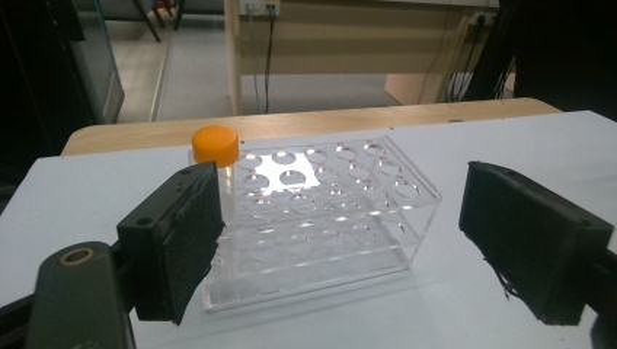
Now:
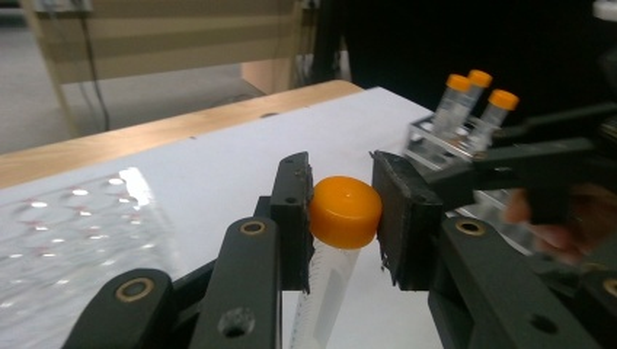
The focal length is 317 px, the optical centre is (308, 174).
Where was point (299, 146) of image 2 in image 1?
[499, 156]
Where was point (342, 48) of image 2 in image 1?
[511, 70]
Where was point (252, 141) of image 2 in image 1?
[449, 142]
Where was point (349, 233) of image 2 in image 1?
moved
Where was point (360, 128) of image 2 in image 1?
[571, 150]
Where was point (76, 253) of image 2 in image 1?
[358, 196]
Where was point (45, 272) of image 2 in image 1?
[339, 205]
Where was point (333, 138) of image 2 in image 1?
[539, 155]
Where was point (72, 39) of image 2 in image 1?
[258, 39]
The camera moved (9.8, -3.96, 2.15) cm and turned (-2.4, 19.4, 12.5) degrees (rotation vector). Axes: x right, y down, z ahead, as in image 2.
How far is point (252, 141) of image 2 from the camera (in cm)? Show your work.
Match in image 1: (449, 142)
Lens distortion: small
With the camera's turn undone = (449, 142) rotated by (2.4, -19.4, -12.5) degrees = (324, 115)
Parallax in x = 324 − 252 = 72 px
Pixels from centre = 324 − 308 = 16 px
Depth = (focal length × move right − pixels from centre × move ahead) / parallax = (317 × 9.8 − 16 × 2.15) / 72 = (3106.6 − 34.4) / 72 = 3072.2 / 72 = 42.7 cm
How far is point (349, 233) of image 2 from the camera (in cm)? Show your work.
Match in image 1: it moved, so can't triangulate
Estimated depth ≈ 9.2 cm
